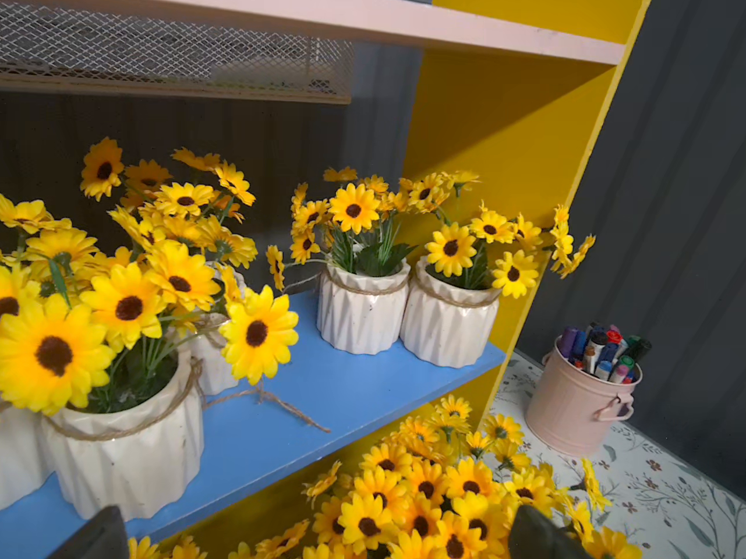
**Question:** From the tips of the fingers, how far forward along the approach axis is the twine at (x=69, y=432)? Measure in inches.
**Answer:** 3.7 inches.

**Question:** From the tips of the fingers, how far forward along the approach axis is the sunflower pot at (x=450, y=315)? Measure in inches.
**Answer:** 10.2 inches.

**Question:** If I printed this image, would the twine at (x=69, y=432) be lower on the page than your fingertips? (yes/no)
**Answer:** No.

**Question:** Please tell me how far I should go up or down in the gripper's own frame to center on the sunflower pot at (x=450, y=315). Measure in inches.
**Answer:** Down 3.5 inches.

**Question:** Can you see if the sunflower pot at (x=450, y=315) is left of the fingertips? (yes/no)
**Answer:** No.

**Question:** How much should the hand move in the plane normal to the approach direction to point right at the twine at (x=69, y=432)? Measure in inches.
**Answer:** Left 5.2 inches, down 2.5 inches.

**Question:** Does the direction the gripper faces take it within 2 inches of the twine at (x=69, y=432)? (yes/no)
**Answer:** No.

